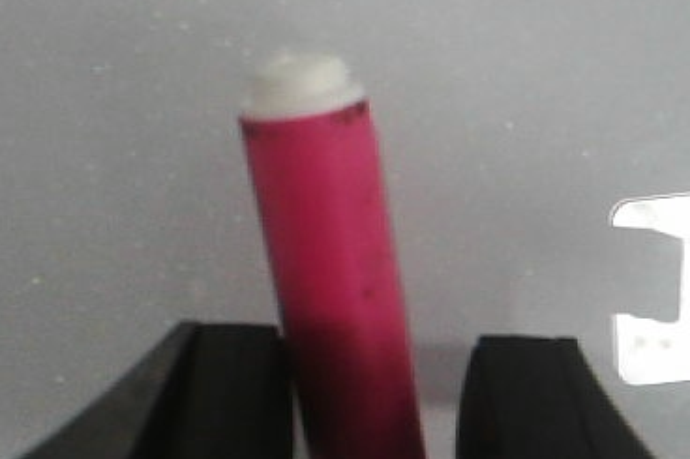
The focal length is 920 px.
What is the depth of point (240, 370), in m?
0.101
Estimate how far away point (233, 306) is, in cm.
11.7
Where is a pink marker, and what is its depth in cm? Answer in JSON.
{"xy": [306, 117], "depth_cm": 9.5}
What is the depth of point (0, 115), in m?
0.109
